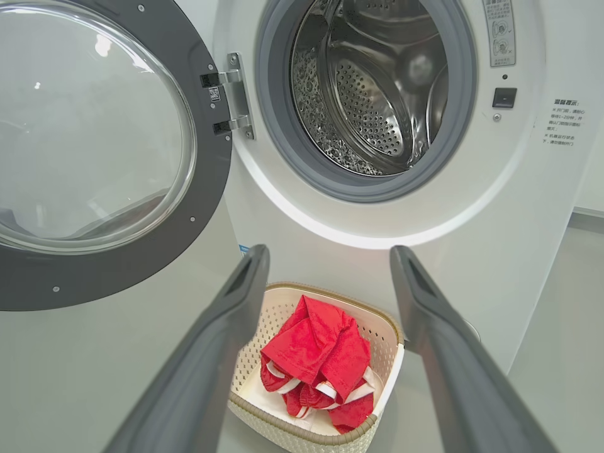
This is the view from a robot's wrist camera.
How much distance separates the camera from the point at [490, 61], in m? Leave out the unit.
=> 0.294
Please report the distance between the lens and the point at [219, 49]. Report lengths in m. Leave out the unit.
=> 0.454
Compute the norm of the vector from the point at [272, 114] to the point at [335, 357]. Report lengths in m. Leave out the unit.
=> 0.370
How do the point at [178, 118] and the point at [68, 157] compare, which is closer to the camera?
=> point at [68, 157]
Guess how far the point at [248, 412] is from the lens. Report lengths in m. Leave out the unit.
=> 0.361
